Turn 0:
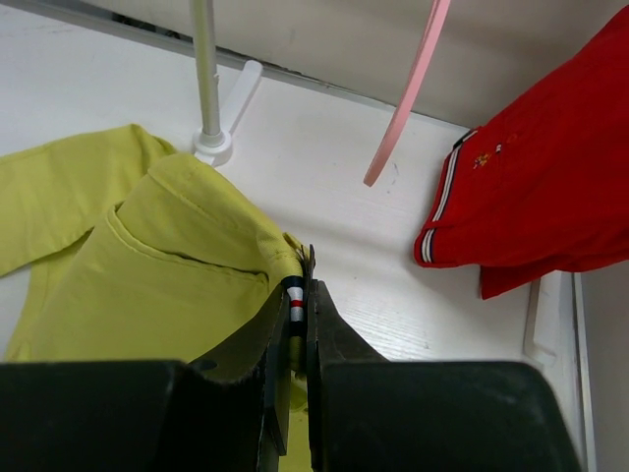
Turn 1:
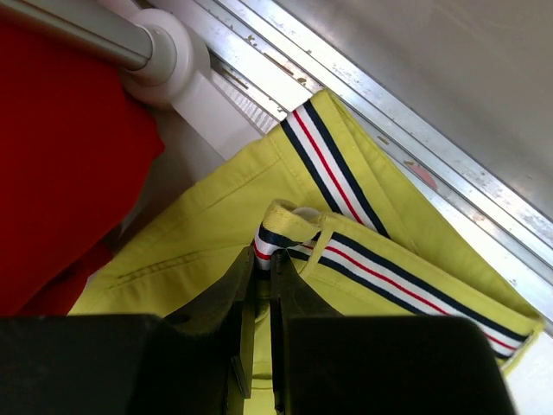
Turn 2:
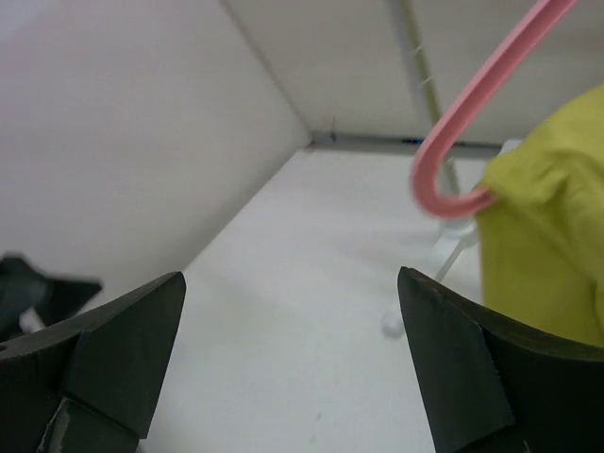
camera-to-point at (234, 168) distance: 94.2cm
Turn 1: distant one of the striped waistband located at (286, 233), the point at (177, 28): the point at (177, 28)
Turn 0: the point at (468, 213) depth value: 47.3cm
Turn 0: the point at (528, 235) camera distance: 39.7cm
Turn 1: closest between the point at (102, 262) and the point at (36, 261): the point at (36, 261)
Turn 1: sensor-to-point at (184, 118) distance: 24.2cm
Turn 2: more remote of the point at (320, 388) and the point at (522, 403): the point at (320, 388)
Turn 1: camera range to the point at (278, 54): 23.8cm
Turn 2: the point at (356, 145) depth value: 88.4cm
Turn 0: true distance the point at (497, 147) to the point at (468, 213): 9.8cm
